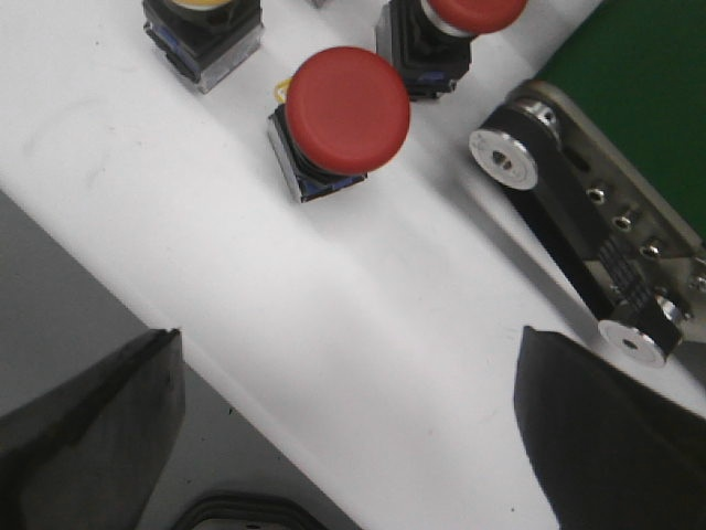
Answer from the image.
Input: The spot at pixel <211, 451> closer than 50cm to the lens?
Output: no
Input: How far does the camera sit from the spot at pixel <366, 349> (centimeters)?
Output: around 23.4cm
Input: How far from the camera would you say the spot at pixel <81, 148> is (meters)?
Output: around 0.215m
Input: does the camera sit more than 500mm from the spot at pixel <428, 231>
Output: no
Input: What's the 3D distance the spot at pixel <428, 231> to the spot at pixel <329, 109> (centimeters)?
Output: around 9.9cm
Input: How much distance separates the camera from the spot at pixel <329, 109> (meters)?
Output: around 0.162m
